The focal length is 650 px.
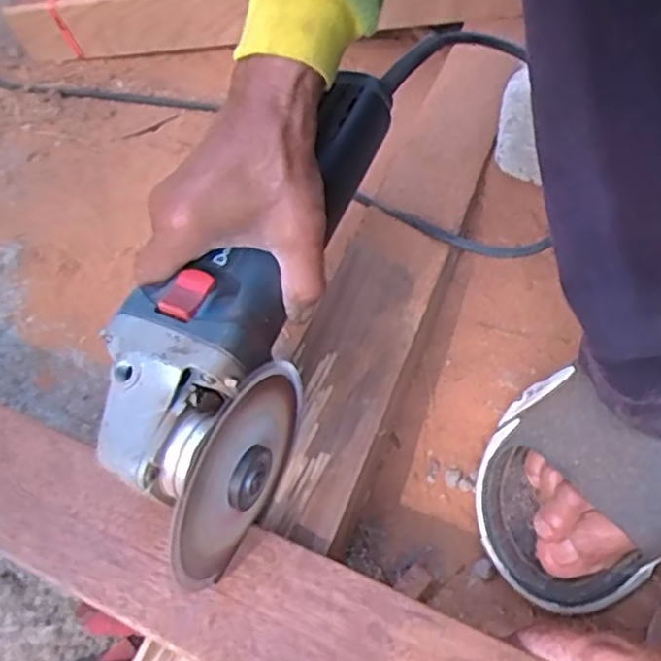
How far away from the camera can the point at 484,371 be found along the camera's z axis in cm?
43.4

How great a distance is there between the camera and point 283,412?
308mm

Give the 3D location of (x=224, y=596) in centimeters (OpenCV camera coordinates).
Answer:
(-4.8, 12.2, 29.9)

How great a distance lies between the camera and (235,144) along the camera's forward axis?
11.70 inches

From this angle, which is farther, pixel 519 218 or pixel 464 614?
pixel 519 218

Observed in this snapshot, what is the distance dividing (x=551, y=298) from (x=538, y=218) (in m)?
0.06

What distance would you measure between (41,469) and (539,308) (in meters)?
0.33

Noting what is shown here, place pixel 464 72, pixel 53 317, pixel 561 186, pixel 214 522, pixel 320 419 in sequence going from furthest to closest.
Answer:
pixel 464 72 → pixel 53 317 → pixel 320 419 → pixel 214 522 → pixel 561 186

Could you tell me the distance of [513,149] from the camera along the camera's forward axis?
1.581 ft

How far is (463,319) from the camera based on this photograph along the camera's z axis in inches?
18.18

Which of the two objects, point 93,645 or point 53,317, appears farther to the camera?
point 53,317

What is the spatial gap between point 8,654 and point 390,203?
0.36 metres

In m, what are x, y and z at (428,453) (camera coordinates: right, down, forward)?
(0.061, 0.077, 0.410)

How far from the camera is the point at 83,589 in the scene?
0.989 ft

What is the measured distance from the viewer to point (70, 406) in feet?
1.45

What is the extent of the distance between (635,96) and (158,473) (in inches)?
9.08

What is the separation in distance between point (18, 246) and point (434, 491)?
1.233ft

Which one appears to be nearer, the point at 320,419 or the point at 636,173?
the point at 636,173

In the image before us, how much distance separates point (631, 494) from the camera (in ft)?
1.10

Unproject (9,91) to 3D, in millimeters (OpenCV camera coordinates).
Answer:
(-352, -262, 716)

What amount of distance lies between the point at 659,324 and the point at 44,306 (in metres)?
0.41

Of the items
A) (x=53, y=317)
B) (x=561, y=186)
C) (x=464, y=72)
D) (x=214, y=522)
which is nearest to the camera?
(x=561, y=186)

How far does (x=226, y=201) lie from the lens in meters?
0.29
